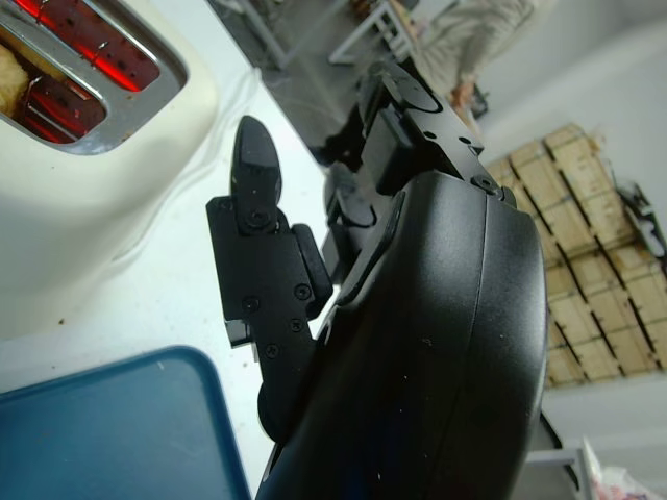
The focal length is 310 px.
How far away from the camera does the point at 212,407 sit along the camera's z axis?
25.7 centimetres

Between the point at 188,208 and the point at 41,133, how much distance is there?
19.1 centimetres

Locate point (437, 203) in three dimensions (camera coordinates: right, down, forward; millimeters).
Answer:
(24, -9, 68)

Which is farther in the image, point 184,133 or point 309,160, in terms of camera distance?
point 309,160

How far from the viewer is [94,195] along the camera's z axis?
9.8cm

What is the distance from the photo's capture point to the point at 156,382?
236mm

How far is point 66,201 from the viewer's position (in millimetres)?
91

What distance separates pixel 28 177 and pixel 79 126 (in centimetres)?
5.9

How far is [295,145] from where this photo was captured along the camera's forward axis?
1.716 feet

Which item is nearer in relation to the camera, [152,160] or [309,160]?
[152,160]

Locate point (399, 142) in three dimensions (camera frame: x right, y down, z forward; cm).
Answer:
(2.2, -3.0, 9.1)

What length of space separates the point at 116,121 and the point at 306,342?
0.109 m

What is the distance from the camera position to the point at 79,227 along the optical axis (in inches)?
3.95

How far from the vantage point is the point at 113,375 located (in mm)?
216

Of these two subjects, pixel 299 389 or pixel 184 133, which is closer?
pixel 299 389

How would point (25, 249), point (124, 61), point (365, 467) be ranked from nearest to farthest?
point (365, 467), point (25, 249), point (124, 61)

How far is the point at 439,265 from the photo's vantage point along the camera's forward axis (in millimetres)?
61

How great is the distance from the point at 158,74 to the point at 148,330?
0.188 m

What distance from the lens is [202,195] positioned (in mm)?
338

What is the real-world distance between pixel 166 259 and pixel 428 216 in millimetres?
270

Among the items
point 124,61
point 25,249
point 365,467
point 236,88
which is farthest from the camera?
point 236,88

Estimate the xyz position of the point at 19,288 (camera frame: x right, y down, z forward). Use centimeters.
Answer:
(-12.8, 1.8, 12.9)

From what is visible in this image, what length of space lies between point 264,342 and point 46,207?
75 millimetres
